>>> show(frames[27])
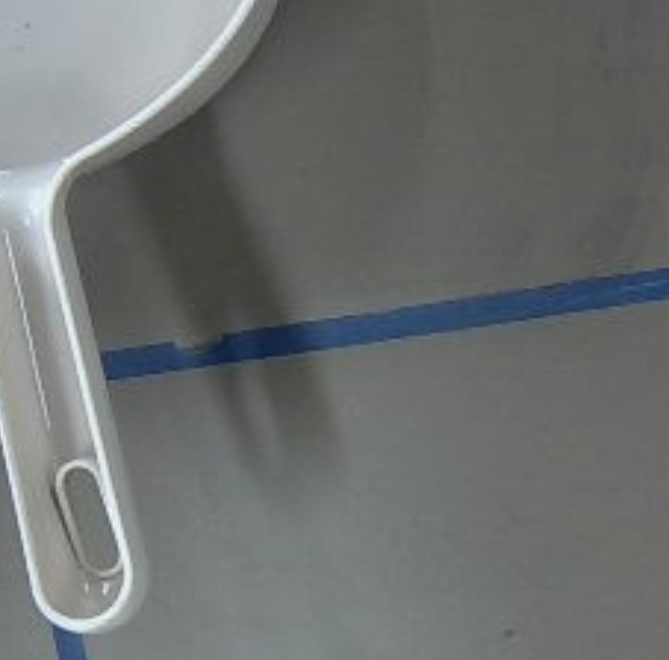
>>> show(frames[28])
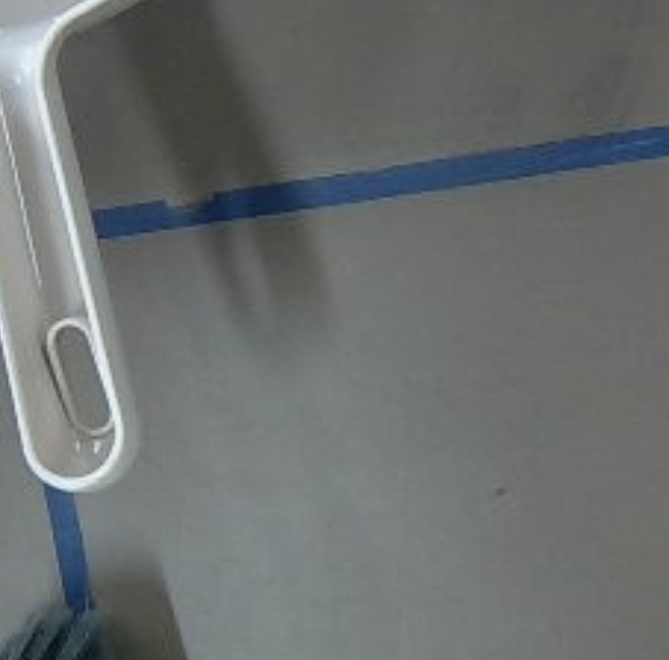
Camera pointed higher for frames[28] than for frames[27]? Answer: No.
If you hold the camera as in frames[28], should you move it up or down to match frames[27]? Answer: Up.
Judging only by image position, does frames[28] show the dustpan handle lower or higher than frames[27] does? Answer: Higher.
